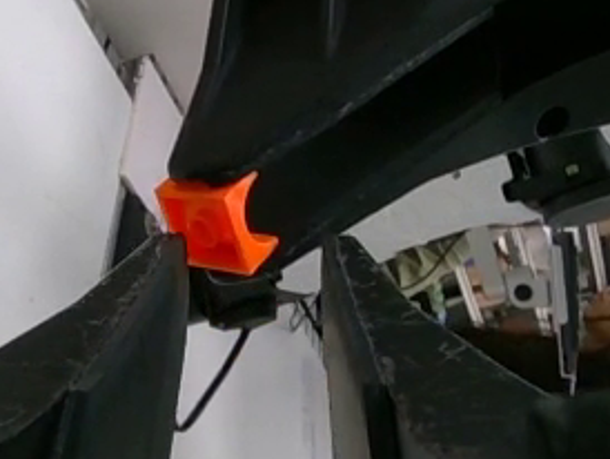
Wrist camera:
Along the camera's viewing axis, the point at x=243, y=266 is 14.9cm out.
Seen from the camera, the point at x=404, y=72 lies further off than the point at x=101, y=435 by about 6.6cm.
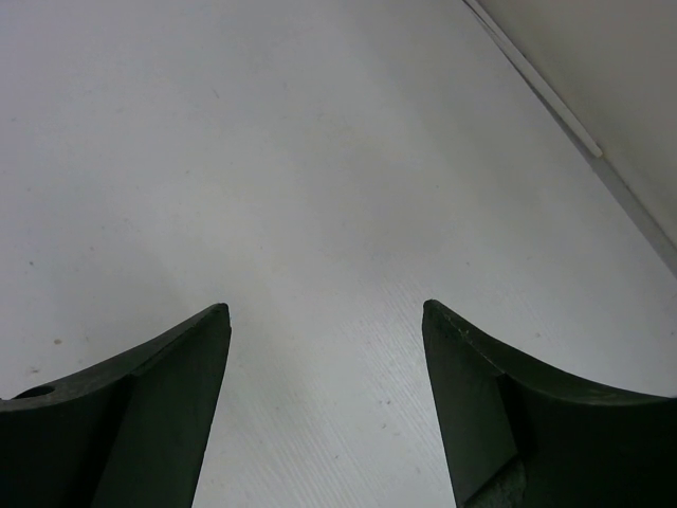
Along the camera's viewing axis, the point at x=165, y=41 is 39.7cm out.
Seen from the camera, the point at x=274, y=173 lies further off than the point at x=561, y=374 by about 29.4cm.
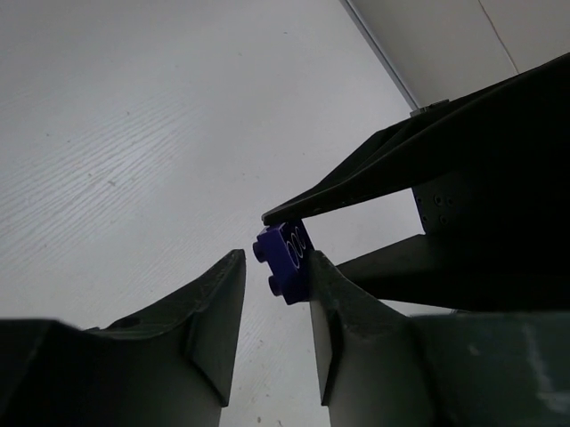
Along the camera's viewing axis, the point at x=279, y=38 is 49.5cm out.
Seen from the camera, the point at x=191, y=261 lies further off than the point at x=378, y=265 by about 21.3cm.
